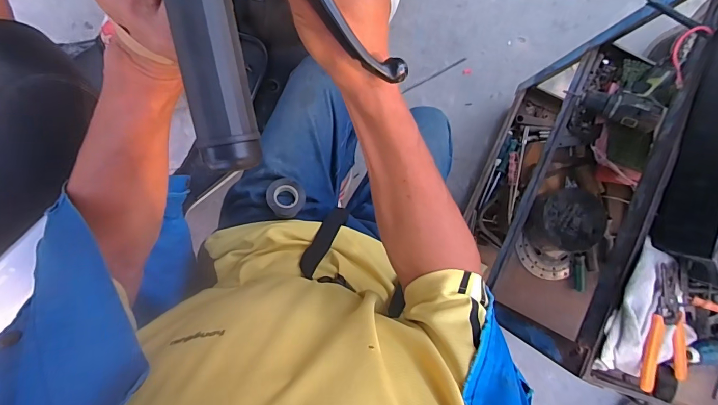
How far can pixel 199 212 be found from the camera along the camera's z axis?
1.071 metres

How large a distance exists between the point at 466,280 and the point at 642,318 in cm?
27.0

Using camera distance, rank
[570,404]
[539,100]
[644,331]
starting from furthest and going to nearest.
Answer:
[570,404], [539,100], [644,331]

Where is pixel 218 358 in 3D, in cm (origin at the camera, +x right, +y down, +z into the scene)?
(-9.9, 11.0, 27.0)

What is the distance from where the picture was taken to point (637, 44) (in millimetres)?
1160

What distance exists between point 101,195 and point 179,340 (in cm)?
15.6

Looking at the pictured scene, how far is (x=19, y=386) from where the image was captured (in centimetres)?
23.0

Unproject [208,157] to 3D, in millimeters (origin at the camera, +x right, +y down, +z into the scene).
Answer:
(-83, -25, 212)

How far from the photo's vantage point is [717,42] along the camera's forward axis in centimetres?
49.3

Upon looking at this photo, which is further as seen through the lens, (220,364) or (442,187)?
(442,187)

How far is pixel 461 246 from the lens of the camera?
1.188 feet

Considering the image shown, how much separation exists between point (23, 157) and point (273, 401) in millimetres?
483

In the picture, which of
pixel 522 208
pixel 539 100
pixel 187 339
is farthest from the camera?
pixel 539 100

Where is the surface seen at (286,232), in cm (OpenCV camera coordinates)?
(-11.3, 4.6, 59.8)

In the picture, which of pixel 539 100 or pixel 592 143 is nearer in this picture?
pixel 592 143

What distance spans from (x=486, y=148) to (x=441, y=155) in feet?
1.664

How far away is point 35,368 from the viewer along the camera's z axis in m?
0.238

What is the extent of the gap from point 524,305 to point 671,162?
448 millimetres

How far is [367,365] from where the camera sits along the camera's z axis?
27.3cm

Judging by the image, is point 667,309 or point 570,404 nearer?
point 667,309

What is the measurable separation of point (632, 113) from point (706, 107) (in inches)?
11.08

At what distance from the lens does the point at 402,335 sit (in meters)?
0.348

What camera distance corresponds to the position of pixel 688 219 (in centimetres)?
48.0
